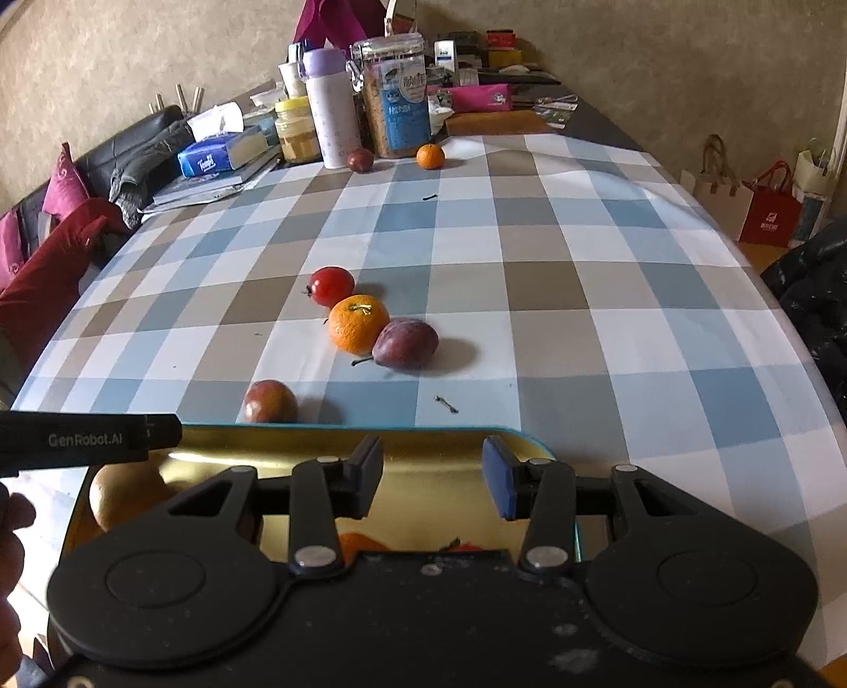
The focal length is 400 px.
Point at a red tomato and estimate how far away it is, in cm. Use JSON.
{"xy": [332, 284], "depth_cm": 30.1}
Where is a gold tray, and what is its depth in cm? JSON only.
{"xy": [424, 450], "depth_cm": 20.5}
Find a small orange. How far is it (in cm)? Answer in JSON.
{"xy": [430, 156], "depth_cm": 47.9}
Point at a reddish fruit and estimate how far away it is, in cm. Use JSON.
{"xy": [270, 401], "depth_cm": 22.2}
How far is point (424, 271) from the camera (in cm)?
33.7
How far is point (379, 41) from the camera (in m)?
0.408
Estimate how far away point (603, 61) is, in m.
1.183
